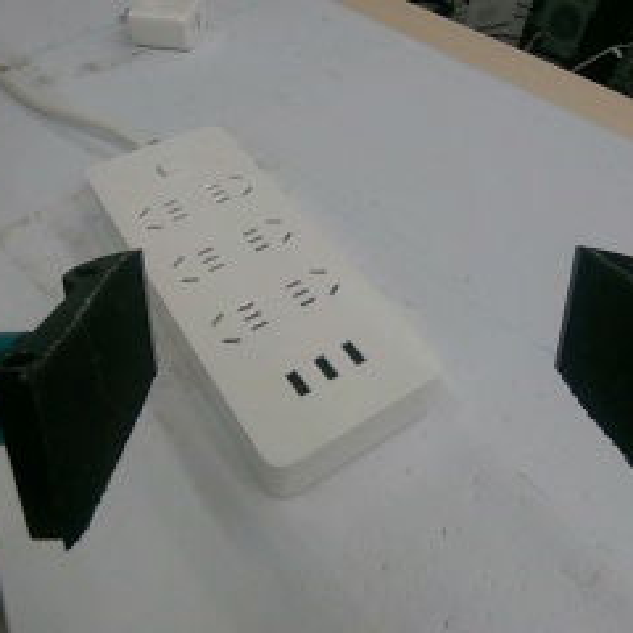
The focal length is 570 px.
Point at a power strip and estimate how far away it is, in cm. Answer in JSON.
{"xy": [317, 367], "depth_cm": 23.4}
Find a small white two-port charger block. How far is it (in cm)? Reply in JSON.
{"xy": [154, 32], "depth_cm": 45.5}
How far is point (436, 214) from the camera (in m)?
0.339
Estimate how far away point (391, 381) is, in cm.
23.1
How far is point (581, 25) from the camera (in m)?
1.581
